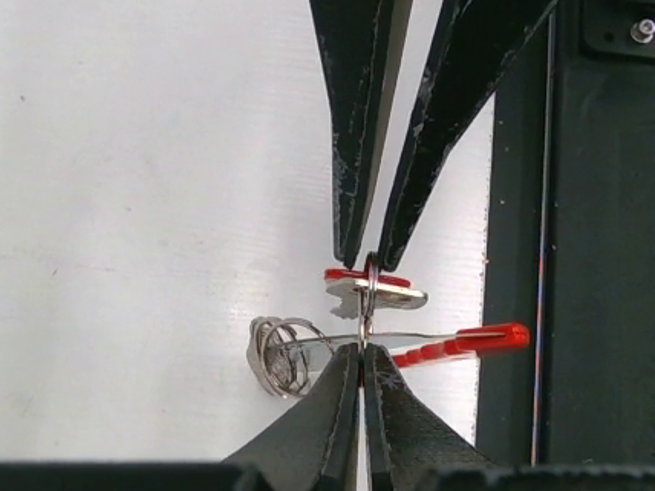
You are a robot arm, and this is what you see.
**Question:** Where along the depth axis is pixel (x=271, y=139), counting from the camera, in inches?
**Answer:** ~13.4 in

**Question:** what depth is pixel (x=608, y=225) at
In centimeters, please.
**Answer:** ~33.1 cm

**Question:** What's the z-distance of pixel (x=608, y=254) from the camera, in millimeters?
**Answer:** ~327 mm

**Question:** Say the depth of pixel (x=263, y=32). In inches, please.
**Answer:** ~14.0 in

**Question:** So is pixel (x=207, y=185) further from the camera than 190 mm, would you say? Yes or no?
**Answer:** Yes

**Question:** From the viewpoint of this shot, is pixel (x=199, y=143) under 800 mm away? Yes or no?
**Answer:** Yes

